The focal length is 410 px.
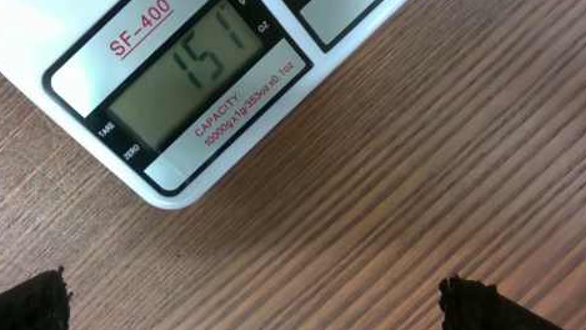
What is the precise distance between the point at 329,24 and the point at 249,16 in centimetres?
2.7

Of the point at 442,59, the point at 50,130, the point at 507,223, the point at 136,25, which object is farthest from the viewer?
the point at 507,223

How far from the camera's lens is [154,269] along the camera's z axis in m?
0.157

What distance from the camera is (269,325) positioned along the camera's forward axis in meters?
0.172

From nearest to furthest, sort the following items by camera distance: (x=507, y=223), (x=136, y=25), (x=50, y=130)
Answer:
(x=136, y=25), (x=50, y=130), (x=507, y=223)

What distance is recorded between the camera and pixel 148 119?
0.127 m

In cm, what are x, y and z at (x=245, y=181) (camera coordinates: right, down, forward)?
(-1.9, 0.7, 15.8)

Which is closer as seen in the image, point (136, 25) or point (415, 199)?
point (136, 25)

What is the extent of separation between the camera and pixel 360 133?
0.539 feet

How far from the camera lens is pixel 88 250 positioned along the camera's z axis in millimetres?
151

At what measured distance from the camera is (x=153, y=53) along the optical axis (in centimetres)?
12.2

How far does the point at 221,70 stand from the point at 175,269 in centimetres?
8.1

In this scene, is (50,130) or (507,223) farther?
(507,223)

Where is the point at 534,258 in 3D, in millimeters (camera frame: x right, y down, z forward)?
(110, 43, 194)

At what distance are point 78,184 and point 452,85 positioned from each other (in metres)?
0.151

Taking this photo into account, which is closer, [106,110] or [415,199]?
[106,110]

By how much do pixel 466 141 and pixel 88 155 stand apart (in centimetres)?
15.1

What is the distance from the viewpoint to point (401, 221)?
17.6 centimetres

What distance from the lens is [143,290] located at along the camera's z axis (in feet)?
0.518

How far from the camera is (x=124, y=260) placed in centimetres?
15.4

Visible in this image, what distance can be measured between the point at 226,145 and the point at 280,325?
0.085 meters

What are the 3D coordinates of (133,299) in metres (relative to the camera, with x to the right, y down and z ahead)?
(-0.063, 0.053, 0.158)
